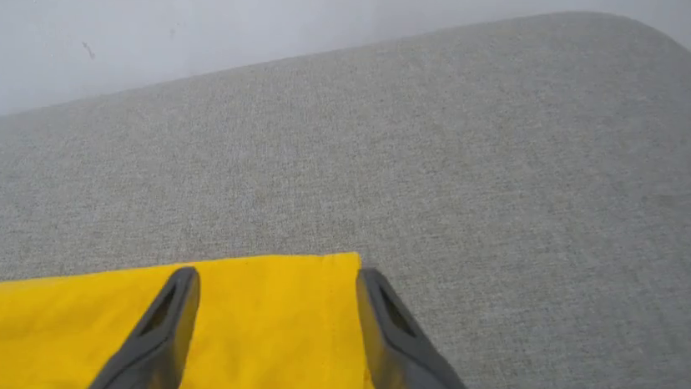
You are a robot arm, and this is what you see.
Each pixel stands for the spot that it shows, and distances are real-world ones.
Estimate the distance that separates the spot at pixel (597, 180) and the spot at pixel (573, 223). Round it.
The distance is about 4 centimetres.
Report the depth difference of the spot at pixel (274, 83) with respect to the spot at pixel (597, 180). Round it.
It's 10 centimetres deeper.
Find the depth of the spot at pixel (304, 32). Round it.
Looks like 50 centimetres.
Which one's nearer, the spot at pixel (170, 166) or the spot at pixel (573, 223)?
The spot at pixel (573, 223) is nearer.
